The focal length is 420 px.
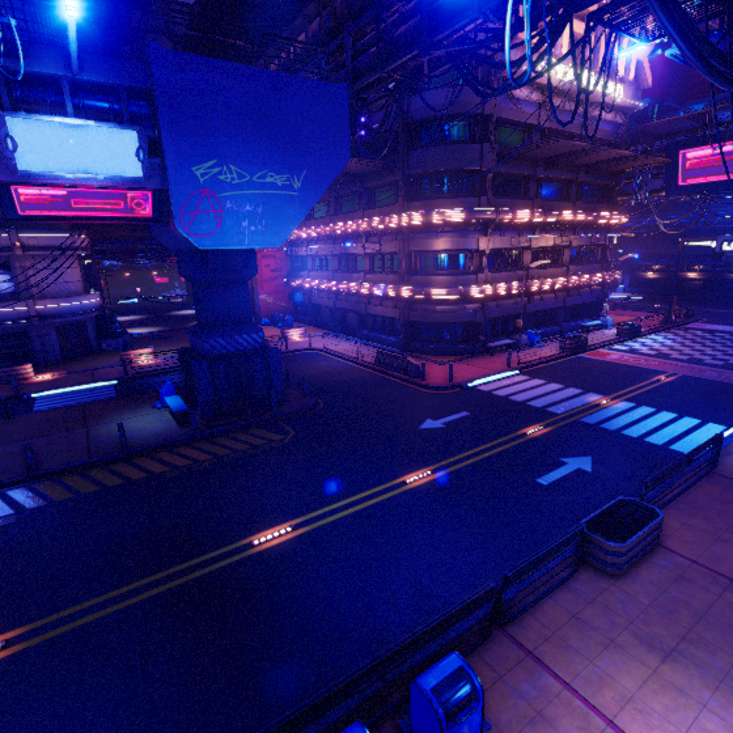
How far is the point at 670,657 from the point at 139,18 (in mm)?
52191

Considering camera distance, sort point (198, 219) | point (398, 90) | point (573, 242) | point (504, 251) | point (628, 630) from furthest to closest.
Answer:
point (573, 242) → point (504, 251) → point (398, 90) → point (198, 219) → point (628, 630)

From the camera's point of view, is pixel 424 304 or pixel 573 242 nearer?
pixel 424 304

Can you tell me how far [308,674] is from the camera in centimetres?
739

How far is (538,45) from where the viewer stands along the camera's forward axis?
13029 millimetres

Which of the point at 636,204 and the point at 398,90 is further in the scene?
the point at 636,204

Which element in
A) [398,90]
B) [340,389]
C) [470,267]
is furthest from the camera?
[470,267]

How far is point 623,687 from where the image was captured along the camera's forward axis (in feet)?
22.6

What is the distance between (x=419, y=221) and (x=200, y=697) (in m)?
25.6

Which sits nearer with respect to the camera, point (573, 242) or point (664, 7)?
point (664, 7)

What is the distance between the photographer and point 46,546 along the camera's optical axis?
1094 centimetres

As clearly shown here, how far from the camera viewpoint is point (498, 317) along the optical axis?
99.2ft

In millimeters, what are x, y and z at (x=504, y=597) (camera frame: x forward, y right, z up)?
(8729, 2887, -4845)

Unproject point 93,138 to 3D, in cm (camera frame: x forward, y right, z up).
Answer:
(1267, -826, 690)

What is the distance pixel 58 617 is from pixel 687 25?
14833mm

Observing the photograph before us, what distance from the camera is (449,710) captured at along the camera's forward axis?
5.66 metres

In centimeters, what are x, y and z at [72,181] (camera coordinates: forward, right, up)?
(1291, -909, 572)

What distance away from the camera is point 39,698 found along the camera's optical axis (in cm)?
707

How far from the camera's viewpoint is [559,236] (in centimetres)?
3130

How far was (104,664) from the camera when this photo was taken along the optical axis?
7661 mm

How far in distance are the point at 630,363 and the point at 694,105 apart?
59.9 metres

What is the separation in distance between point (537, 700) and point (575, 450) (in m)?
10.2

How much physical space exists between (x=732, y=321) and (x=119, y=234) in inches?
2216
